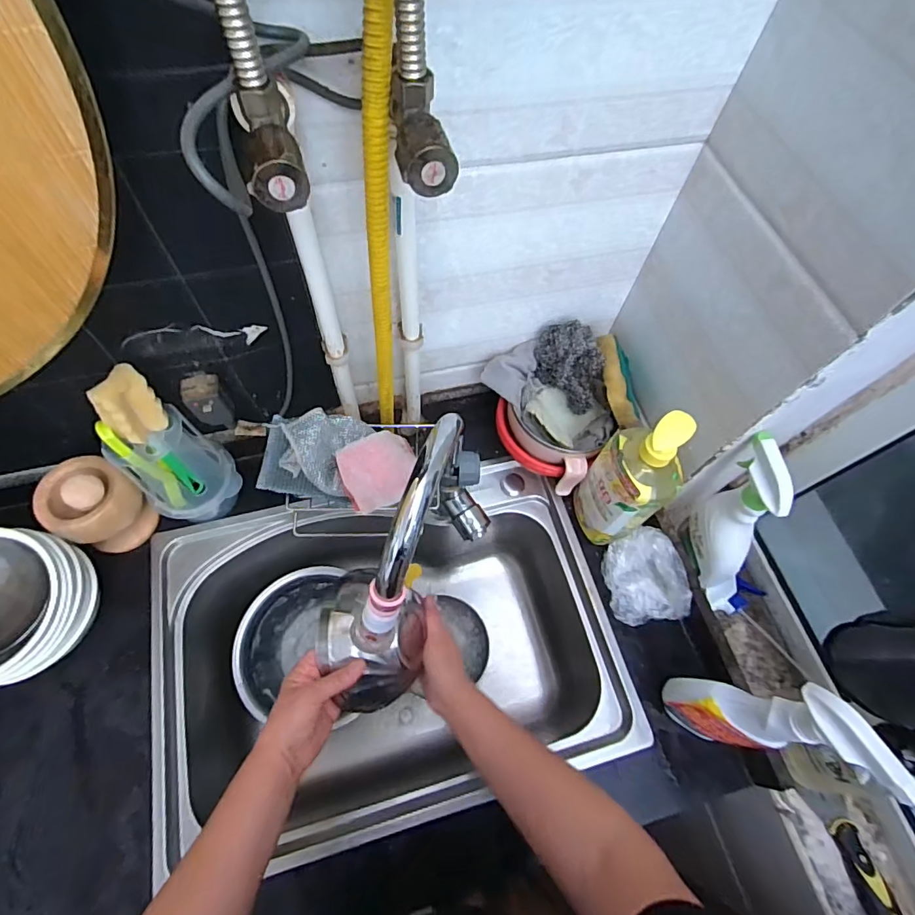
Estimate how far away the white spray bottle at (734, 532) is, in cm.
60.0
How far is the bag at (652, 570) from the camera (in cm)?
66.3
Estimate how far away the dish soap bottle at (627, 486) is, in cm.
60.9
